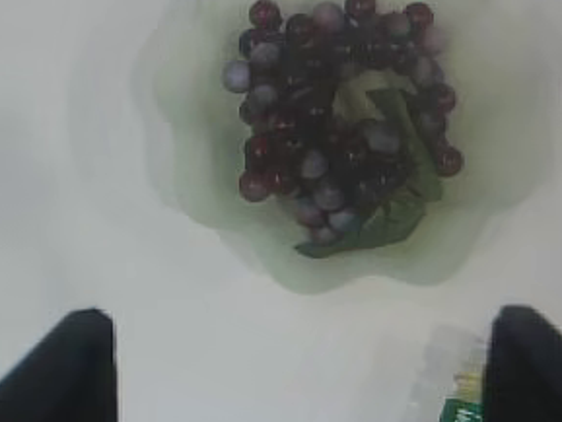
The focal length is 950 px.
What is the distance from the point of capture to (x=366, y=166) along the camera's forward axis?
509mm

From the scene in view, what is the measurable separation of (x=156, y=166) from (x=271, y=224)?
0.299 feet

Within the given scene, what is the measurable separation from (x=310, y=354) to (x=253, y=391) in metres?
0.04

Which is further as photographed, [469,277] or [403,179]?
[469,277]

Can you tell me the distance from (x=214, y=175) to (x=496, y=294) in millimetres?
173

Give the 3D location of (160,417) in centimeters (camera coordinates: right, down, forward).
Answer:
(-6.5, 11.0, 52.7)

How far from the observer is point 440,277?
53.7 cm

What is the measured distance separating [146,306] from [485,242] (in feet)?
0.65

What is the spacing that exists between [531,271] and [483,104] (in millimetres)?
100

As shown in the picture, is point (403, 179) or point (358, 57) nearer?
point (403, 179)

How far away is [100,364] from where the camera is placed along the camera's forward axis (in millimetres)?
110

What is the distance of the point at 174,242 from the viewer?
0.56 meters

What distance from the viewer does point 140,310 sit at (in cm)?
54.5

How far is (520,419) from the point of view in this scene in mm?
105

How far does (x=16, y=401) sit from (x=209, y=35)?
46.7 centimetres

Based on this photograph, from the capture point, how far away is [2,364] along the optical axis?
0.54 m

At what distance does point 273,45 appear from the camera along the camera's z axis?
0.53 meters

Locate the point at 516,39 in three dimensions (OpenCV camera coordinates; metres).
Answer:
(0.135, -0.098, 0.543)

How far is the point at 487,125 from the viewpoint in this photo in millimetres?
548

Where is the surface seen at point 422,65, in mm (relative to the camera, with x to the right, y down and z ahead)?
(83, -85, 550)
